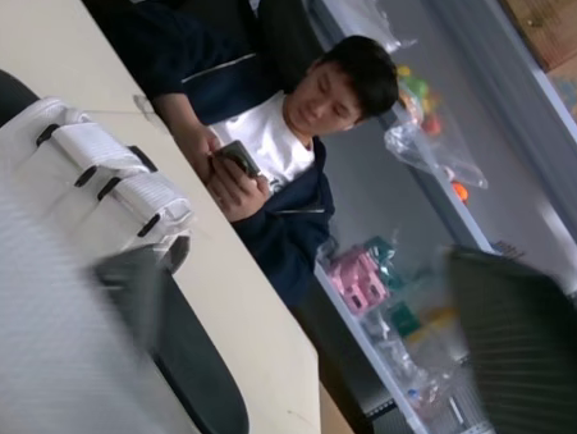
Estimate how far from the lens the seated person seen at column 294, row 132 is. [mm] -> 1160 millimetres
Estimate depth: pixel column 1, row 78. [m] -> 0.266 metres
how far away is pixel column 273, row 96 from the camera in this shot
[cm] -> 116.3 centimetres
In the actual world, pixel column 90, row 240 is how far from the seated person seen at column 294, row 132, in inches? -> 37.2 inches
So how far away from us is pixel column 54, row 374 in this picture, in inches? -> 3.1 inches
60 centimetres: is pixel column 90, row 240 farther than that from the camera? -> nope
